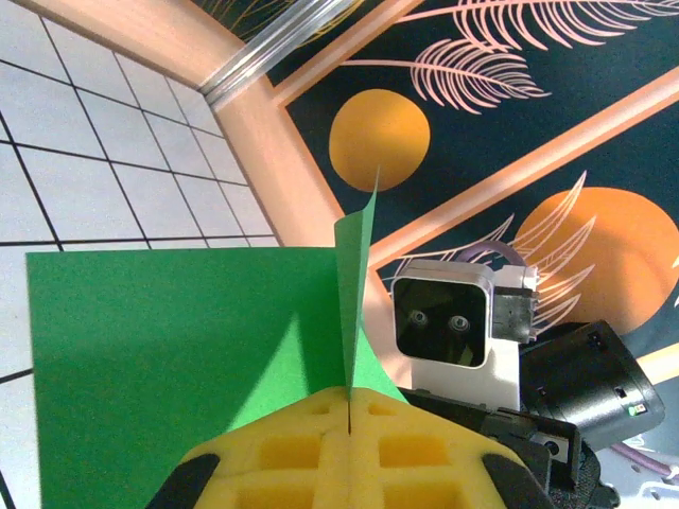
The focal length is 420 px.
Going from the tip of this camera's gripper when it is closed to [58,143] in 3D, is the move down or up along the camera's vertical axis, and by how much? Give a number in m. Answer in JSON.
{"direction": "up", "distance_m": 0.146}

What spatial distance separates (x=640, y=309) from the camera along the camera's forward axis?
0.620 meters

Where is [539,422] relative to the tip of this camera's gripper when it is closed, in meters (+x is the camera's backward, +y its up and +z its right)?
(-0.091, -0.039, 0.088)

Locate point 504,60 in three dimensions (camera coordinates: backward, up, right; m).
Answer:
(-0.670, 0.316, 0.269)

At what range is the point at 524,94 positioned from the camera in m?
0.662

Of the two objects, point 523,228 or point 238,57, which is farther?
point 238,57

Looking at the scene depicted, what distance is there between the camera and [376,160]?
2.438ft

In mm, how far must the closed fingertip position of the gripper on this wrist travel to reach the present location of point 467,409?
114

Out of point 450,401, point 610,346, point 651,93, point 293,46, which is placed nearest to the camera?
point 450,401

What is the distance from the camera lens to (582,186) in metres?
0.639

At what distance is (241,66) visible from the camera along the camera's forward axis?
77.9 centimetres

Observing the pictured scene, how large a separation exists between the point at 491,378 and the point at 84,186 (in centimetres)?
40.9

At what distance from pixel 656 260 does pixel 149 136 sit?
73.9cm

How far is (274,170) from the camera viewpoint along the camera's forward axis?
802mm

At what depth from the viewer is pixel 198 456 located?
64 millimetres

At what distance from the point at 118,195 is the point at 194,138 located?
0.242 meters

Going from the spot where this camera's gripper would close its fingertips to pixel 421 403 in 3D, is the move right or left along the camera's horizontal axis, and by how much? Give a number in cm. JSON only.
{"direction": "right", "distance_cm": 3.8}

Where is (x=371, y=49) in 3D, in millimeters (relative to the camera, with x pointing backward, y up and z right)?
(-739, 368, 61)

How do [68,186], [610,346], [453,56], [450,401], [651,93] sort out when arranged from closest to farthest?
[450,401]
[610,346]
[68,186]
[651,93]
[453,56]

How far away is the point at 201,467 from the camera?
0.061m

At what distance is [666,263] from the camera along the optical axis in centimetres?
60.7

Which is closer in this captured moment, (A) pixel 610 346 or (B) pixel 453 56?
(A) pixel 610 346

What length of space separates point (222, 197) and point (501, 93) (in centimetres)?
47.4

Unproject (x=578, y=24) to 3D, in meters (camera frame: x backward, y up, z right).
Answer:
(-0.633, 0.354, 0.367)

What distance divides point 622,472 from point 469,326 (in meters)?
0.227

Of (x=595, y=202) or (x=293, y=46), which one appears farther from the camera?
(x=293, y=46)

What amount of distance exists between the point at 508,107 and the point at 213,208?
19.25 inches
